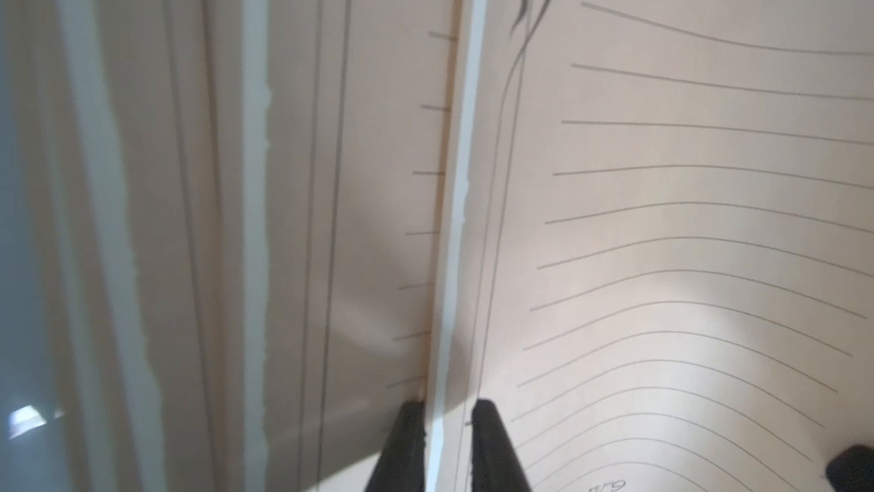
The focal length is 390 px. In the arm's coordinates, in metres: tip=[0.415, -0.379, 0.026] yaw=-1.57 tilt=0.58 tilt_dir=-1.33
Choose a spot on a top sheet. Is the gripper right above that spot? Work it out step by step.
Top sheet: pixel (705, 216)
Where the gripper would land: (441, 410)
Gap right in the picture ≈ 0.092 m
Gap up in the picture ≈ 0.033 m
Picture right, in the arm's axes = (cos(yaw), sin(yaw)) = (cos(-1.57), sin(-1.57)) = (0.001, -1.000)
Picture up, in the arm's axes = (-sin(yaw), cos(yaw)) = (1.000, 0.001)
Move = gap right × picture right + gap up × picture up = 0.092 × (0.001, -1.000) + 0.033 × (1.000, 0.001) = (0.033, -0.092) m
New position = tip + move = (0.415, -0.379) + (0.033, -0.092) = (0.448, -0.471) m
Distance to move = √(0.033² + (-0.092)²) = 0.098 m
Lined up (within 0.02 m)? 0.098 ≥ 0.02, so no
